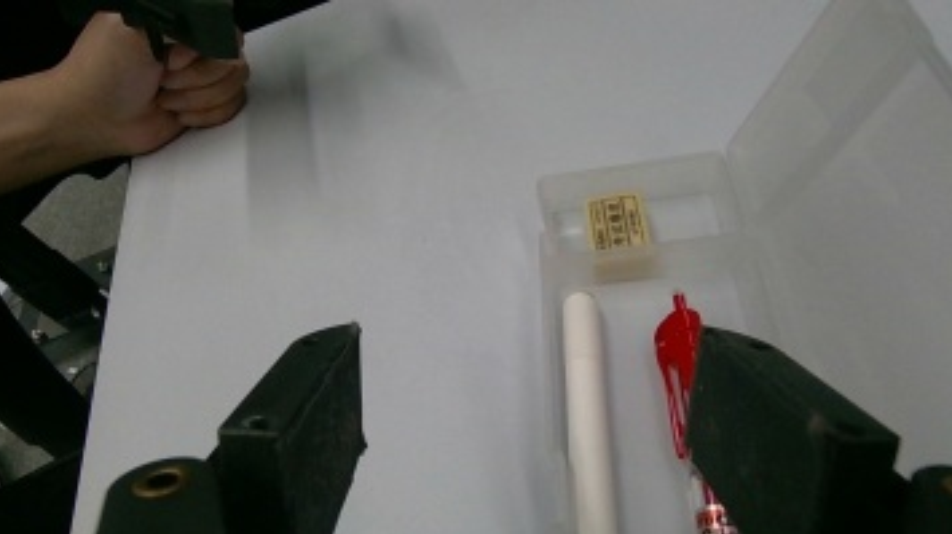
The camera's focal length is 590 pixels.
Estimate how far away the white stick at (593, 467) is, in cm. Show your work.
Real size ≈ 1.3 cm
Opposite edges: (571, 469), (613, 467)
Apparent size = √((613 − 571)² + (469 − 467)²) = 42 px
Depth = focal length × real size ÷ apparent size = 590 × 1.3 ÷ 42 = 18.3 cm
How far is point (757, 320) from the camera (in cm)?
20.2
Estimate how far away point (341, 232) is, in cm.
27.8
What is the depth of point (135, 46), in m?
0.301
